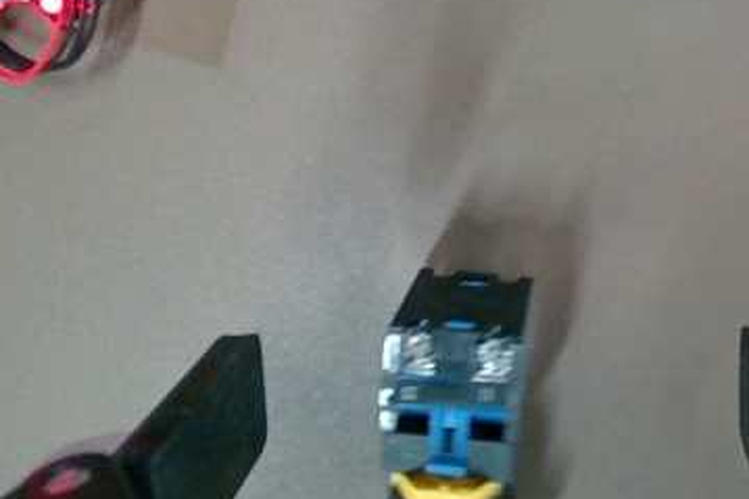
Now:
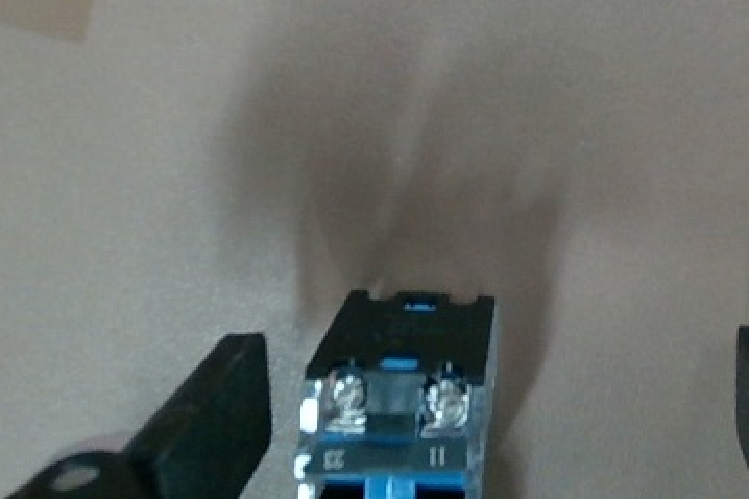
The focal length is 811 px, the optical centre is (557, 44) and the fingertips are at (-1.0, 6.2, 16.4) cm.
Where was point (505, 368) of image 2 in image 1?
[541, 332]
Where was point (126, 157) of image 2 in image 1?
[250, 158]
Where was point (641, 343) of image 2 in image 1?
[652, 318]
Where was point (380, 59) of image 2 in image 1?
[447, 87]
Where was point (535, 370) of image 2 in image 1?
[565, 335]
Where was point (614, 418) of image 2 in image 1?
[628, 376]
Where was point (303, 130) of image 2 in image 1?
[386, 141]
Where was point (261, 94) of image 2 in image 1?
[355, 112]
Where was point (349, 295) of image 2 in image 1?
[420, 271]
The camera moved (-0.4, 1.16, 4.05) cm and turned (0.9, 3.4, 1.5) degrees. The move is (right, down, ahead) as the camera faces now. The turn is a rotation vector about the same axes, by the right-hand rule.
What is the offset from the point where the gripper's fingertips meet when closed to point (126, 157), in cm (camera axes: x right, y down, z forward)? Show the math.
Match in image 1: (250, 158)
Lens distortion: small
Without the rotation = (250, 158) rotated by (-0.9, -3.4, -1.5) degrees = (196, 183)
Shift in x = 196 - 126 = 70 px
Pixels from centre = 196 - 557 = -361 px
Depth = (focal length * move right - pixels from centre * move ahead) / shift = (811 * (-0.4) - (-361) * 4.05) / 70 = (-324.4 - (-1462.05)) / 70 = 1137.65 / 70 = 16.3 cm
Right of the camera = (x - centre x) * depth / focal length = (126 - 557) * 16.3 / 811 = -8.7 cm
Down from the camera = (y - centre y) * depth / focal length = (157 - 44) * 16.3 / 811 = 2.3 cm
Offset = (right, down, depth) - fingertips = (-8.7, 2.3, 16.3) - (-1.0, 6.2, 16.4) = (-7.7, -3.9, -0.1) cm
Between the fingers? no
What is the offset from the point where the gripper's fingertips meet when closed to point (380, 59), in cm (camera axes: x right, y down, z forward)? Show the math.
Match in image 1: (447, 87)
Lens distortion: small
Without the rotation = (447, 87) rotated by (-0.9, -3.4, -1.5) degrees = (399, 104)
Shift in y = 104 - 59 = 45 px
Pixels from centre = 104 - 44 = 60 px
Depth = (focal length * move down - pixels from centre * move ahead) / shift = (811 * 1.16 - 60 * 4.05) / 45 = (940.76 - 243) / 45 = 697.76 / 45 = 15.5 cm
Right of the camera = (x - centre x) * depth / focal length = (380 - 557) * 15.5 / 811 = -3.4 cm
Down from the camera = (y - centre y) * depth / focal length = (59 - 44) * 15.5 / 811 = 0.3 cm
Offset = (right, down, depth) - fingertips = (-3.4, 0.3, 15.5) - (-1.0, 6.2, 16.4) = (-2.4, -5.9, -0.9) cm
Between the fingers? no
